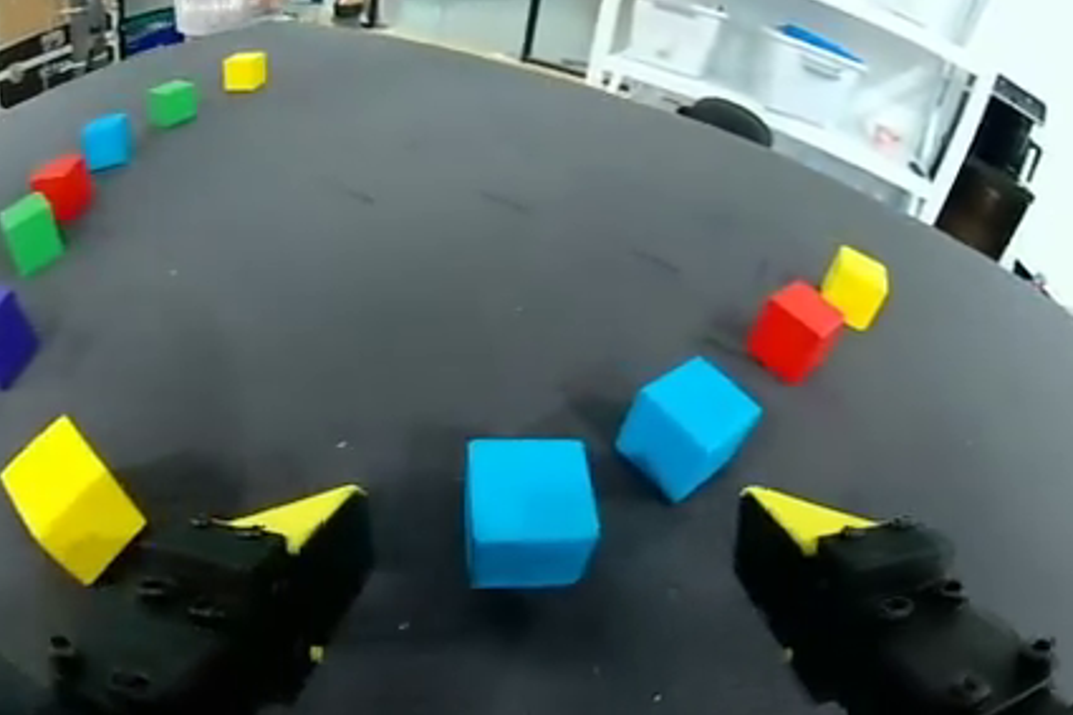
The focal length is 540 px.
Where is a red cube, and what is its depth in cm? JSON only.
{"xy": [799, 324], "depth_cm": 20.7}
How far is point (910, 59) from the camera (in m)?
1.47
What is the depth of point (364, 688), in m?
0.10
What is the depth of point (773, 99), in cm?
136.3
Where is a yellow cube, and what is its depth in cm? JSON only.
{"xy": [854, 281], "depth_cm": 25.6}
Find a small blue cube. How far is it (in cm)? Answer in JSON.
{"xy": [687, 425], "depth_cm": 14.9}
